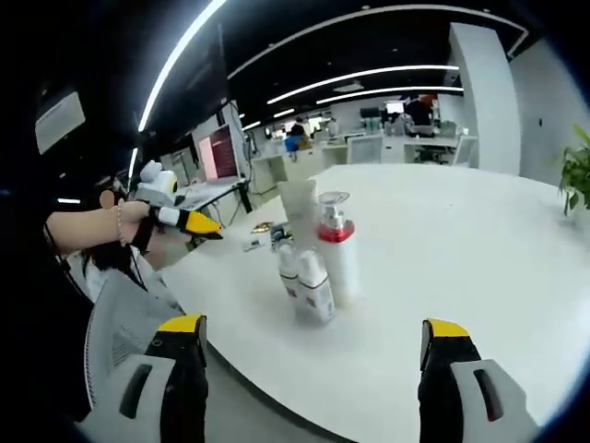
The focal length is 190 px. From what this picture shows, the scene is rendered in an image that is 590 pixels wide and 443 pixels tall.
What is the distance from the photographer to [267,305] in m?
0.311

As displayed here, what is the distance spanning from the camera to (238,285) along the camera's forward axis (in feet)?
1.234

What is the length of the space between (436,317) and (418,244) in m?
0.188

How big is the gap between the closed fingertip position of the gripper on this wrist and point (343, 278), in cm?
12.4

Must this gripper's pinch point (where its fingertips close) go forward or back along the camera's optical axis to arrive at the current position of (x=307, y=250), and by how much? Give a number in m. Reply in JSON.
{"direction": "forward", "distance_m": 0.092}

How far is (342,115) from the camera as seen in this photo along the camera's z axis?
4.669m

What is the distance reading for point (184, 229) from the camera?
22.6 cm

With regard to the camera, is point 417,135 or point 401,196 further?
point 417,135

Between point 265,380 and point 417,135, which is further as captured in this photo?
point 417,135

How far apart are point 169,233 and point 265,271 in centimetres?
21.3

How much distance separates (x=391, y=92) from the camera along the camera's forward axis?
3.888 metres

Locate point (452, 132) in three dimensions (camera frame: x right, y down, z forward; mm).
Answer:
(2713, -1792, 2491)

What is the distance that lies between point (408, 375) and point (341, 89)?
5.795 meters

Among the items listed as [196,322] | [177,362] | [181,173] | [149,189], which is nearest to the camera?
[177,362]

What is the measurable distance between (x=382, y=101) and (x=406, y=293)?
5558 mm

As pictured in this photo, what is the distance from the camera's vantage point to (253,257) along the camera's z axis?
464mm

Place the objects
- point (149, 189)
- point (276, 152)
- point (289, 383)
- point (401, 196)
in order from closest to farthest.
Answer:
point (289, 383) < point (149, 189) < point (401, 196) < point (276, 152)

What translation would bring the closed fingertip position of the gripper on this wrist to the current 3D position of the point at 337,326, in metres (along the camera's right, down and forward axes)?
(0.034, 0.082, 0.119)

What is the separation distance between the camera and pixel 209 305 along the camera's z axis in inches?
13.09

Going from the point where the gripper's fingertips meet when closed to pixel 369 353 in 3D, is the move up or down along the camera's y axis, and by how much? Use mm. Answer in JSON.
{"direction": "down", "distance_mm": 100}

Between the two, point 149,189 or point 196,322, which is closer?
point 196,322

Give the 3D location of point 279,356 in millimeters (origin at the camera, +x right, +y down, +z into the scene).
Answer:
(-35, 172, 219)

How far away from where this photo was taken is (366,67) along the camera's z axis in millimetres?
3272

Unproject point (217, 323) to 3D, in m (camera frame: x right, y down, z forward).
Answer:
(-0.157, 0.167, 0.288)

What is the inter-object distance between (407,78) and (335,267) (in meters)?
5.755

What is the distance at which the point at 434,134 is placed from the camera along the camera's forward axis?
243.3 cm

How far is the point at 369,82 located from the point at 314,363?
584.8 cm
